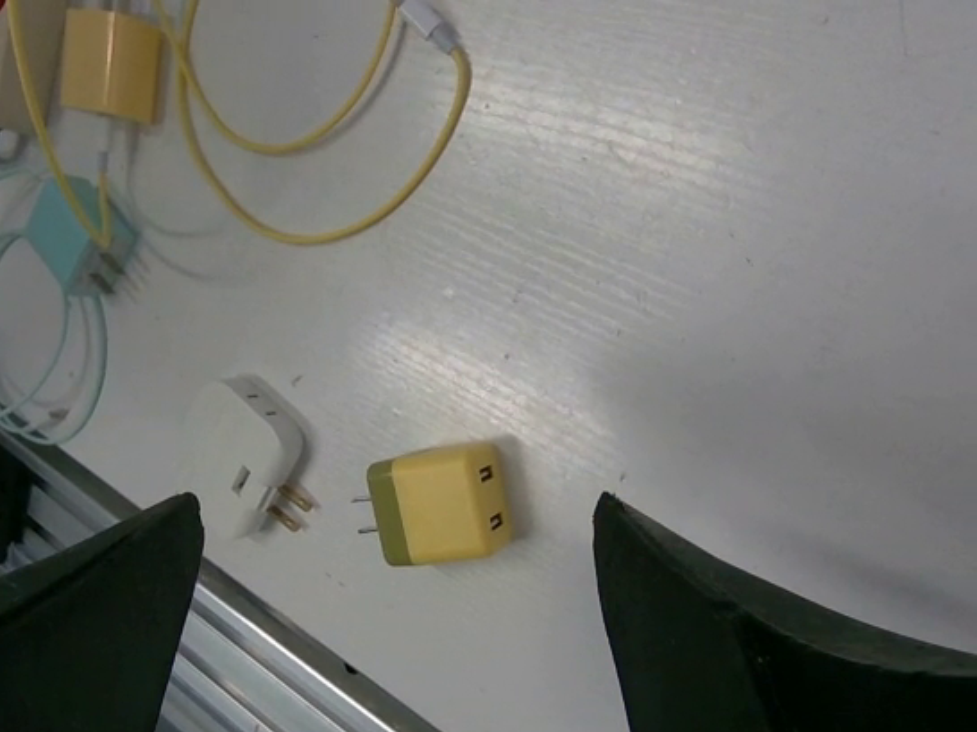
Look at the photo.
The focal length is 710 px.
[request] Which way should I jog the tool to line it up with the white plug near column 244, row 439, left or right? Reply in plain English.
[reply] From the hand's current position, the white plug near column 244, row 439 is to the left.
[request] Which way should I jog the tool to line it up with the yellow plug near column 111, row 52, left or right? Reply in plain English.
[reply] From the hand's current position, the yellow plug near column 111, row 52 is to the left.
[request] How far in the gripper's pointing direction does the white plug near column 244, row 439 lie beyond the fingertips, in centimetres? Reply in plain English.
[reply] Looking down the gripper's axis, the fingertips are behind the white plug near column 244, row 439 by 11.3 cm.
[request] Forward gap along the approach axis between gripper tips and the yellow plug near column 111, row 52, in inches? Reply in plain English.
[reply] The gripper's remaining advance to be level with the yellow plug near column 111, row 52 is 9.5 in.
